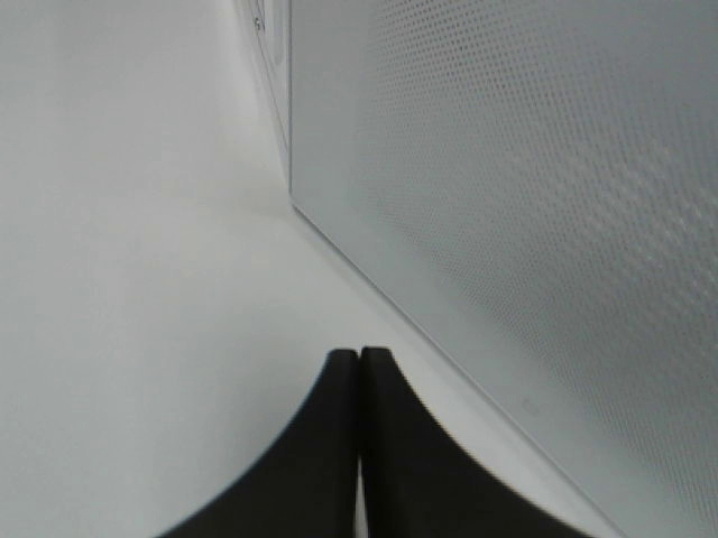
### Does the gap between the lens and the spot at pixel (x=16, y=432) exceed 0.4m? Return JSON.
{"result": false}

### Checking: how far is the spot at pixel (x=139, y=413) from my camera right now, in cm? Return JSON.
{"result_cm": 20.3}

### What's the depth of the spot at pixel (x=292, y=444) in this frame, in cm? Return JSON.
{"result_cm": 8.0}

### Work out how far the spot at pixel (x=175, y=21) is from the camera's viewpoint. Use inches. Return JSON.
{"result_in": 13.0}

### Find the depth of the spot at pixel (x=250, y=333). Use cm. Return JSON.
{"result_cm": 22.7}

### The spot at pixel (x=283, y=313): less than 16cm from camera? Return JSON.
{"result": false}

